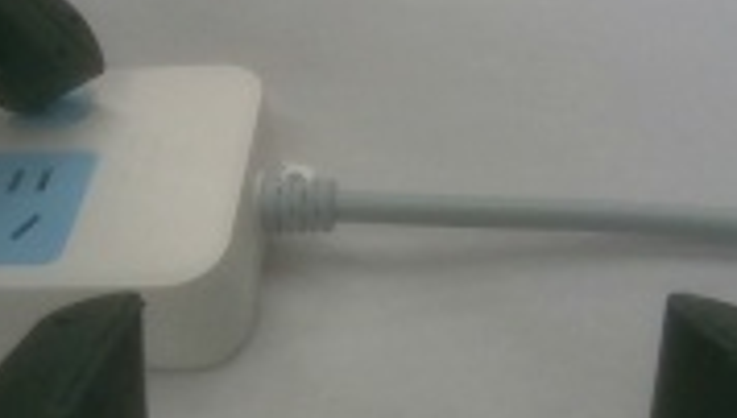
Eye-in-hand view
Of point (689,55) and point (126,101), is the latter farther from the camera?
No.
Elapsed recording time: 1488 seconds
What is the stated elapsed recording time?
The stated elapsed recording time is 1488 seconds.
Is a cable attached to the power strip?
Yes, it is.
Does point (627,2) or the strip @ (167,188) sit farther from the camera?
point (627,2)
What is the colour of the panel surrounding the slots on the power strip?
Light blue
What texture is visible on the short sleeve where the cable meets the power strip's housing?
The sleeve has a series of raised ridges running around it.
